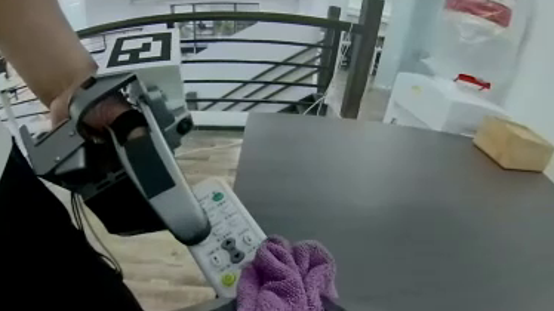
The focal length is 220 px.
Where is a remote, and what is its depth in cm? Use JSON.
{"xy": [222, 230], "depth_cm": 14.9}
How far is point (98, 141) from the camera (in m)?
0.147
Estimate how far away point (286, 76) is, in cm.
249.7
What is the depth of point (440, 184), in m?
0.298
